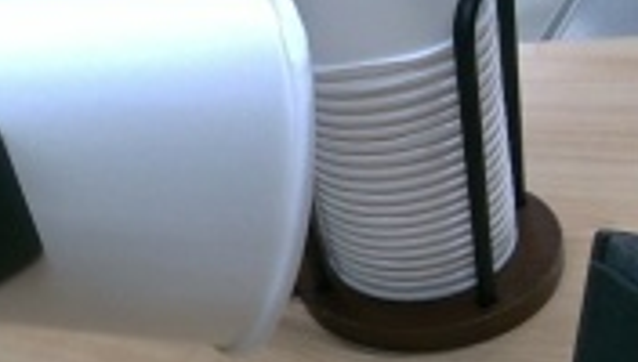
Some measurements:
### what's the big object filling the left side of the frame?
a white cup, tilted sideways

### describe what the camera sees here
A white cup is tilted close to the camera on the left, beside a stack of nested white cups in a holder with black uprights and a round base, on a light wood-look surface.

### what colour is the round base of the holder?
The round base is dark brown.

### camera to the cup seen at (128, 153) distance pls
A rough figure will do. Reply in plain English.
About 124 millimetres from the camera.

